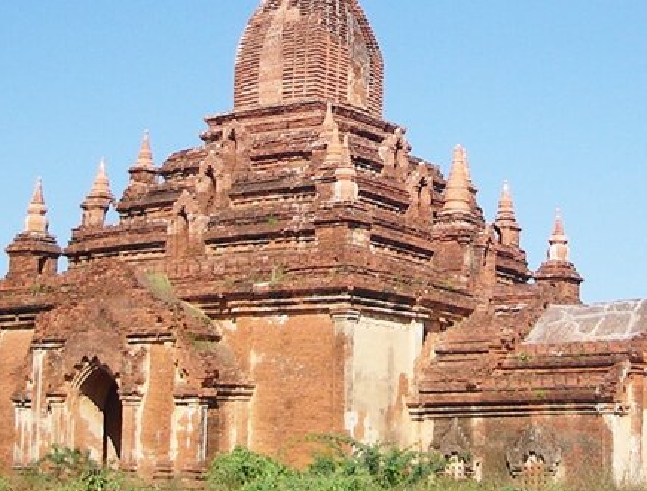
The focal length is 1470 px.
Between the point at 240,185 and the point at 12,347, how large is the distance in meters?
5.76

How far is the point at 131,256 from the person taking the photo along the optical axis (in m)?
29.3

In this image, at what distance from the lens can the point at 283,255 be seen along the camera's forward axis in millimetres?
26610

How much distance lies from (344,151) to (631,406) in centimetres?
728

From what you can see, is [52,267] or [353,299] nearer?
[353,299]

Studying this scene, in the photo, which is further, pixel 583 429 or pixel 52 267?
pixel 52 267

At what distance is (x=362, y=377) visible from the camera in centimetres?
2563

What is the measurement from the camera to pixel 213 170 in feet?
95.9

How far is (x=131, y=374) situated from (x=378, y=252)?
507 centimetres

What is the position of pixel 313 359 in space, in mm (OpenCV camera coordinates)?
(-180, 1977, 25642)

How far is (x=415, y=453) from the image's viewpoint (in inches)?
973

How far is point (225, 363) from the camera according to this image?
86.7 ft

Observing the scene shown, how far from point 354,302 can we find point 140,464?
4.63 meters

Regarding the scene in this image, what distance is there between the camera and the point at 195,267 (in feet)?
90.8

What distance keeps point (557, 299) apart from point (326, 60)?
6.94 meters

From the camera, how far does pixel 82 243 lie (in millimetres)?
30591

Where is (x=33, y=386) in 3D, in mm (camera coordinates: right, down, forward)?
(-5464, 2646, 27974)

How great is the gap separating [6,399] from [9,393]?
0.16m

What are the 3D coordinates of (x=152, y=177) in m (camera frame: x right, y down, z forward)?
(-3.67, -1.45, 31.66)

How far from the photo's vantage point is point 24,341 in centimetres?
2994

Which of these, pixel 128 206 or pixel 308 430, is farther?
pixel 128 206
